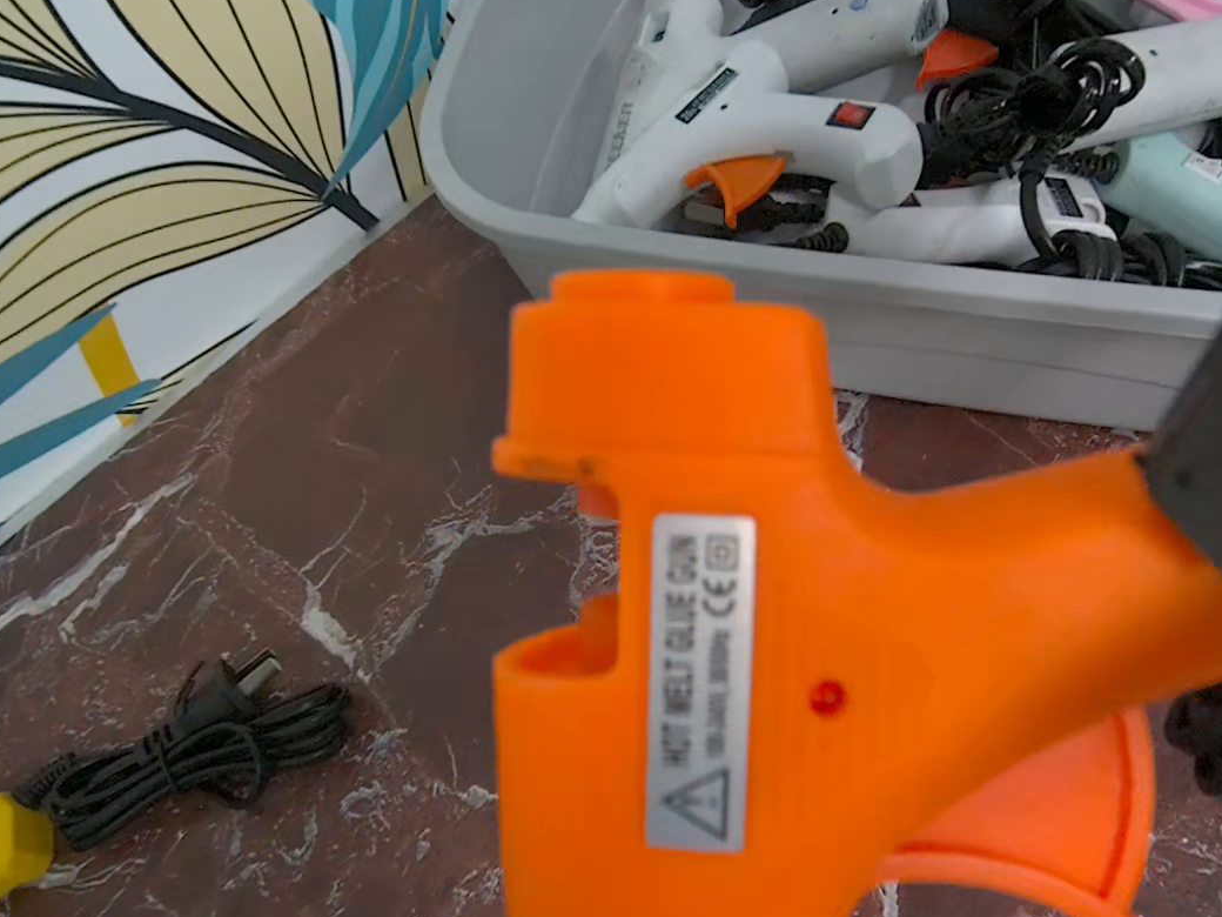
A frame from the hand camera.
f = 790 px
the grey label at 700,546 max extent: 28 mm
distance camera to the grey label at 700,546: 66 mm
